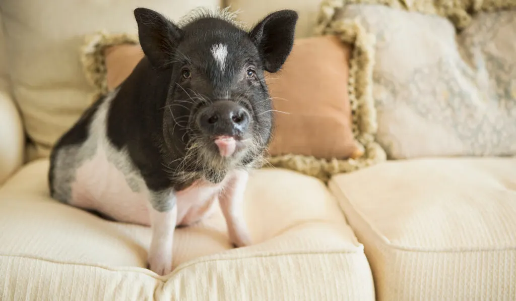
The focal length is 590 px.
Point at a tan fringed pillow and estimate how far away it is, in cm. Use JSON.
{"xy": [293, 98], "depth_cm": 91.7}
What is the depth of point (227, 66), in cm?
59.9
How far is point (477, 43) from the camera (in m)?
1.010
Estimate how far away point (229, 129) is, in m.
0.565
